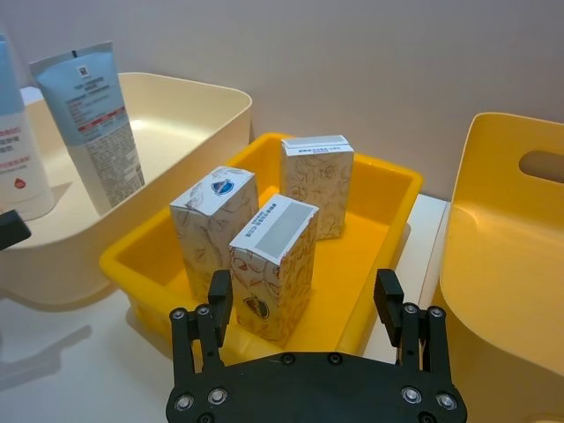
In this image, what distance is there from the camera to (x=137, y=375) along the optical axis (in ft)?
0.81

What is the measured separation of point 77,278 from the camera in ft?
0.88

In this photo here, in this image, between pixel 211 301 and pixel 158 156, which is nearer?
pixel 211 301

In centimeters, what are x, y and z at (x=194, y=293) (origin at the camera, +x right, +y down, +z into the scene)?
(-7.5, 6.8, 28.8)

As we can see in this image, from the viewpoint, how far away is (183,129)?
0.54 m

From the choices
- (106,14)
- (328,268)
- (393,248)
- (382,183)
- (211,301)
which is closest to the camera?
(211,301)

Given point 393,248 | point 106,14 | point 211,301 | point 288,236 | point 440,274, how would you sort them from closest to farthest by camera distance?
point 211,301 < point 440,274 < point 288,236 < point 393,248 < point 106,14

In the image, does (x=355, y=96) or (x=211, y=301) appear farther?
(x=355, y=96)

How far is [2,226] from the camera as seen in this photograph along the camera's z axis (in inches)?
7.11

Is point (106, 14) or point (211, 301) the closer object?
point (211, 301)

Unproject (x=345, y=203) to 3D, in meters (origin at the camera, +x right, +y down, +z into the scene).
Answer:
(0.060, -0.008, 0.333)

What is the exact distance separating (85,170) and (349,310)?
254 millimetres

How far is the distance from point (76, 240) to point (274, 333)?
156 millimetres

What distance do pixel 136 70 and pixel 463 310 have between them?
55.5 cm

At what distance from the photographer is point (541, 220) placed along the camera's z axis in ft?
1.25

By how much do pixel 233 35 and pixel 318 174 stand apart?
0.820ft

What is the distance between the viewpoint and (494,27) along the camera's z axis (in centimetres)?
31.8

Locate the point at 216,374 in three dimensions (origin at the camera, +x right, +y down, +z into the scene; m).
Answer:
(-0.022, 0.054, 0.114)

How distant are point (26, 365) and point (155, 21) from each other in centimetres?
44.1

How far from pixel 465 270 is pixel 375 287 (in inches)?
8.62

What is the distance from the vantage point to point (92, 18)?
521 millimetres

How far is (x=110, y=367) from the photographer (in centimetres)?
25.1

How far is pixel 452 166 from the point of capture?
1.336ft
